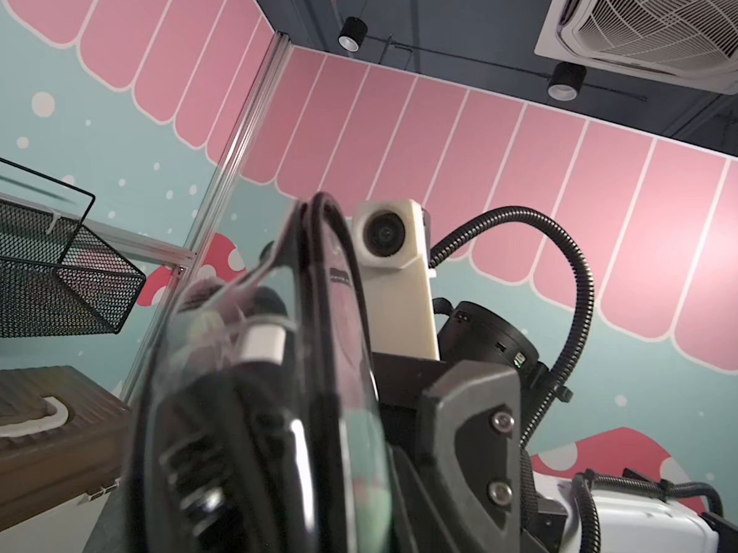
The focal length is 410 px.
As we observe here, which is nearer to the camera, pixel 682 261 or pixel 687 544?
pixel 687 544

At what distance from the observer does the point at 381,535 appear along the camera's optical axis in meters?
0.066

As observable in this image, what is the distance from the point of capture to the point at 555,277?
2.480 ft

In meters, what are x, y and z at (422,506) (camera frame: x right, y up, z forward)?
(0.008, -0.035, 0.073)

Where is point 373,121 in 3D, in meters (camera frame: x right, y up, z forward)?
(0.004, 0.301, 0.841)

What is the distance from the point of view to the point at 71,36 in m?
0.472

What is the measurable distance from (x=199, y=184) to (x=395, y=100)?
43.9 cm

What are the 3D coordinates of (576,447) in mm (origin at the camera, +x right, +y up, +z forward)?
(314, -246, 728)

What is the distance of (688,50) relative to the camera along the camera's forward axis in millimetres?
2055

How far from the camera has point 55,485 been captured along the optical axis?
479 mm

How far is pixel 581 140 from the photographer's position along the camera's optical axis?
0.777 meters

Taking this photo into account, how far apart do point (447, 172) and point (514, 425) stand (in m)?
0.674

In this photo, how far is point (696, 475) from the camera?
2.313ft

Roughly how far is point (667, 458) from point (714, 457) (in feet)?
0.185

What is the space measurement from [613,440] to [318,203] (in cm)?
76.9

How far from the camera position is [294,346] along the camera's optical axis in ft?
0.244

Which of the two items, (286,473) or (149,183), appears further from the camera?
(149,183)

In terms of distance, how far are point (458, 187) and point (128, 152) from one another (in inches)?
23.21

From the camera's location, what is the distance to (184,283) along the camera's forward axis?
85.1cm

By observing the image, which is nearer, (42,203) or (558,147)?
(42,203)

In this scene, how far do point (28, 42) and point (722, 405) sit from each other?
105.7 cm

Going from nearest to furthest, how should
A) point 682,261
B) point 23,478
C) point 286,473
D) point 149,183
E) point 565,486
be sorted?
point 286,473 → point 565,486 → point 23,478 → point 149,183 → point 682,261

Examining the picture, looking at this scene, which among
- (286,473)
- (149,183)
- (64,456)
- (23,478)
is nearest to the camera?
(286,473)
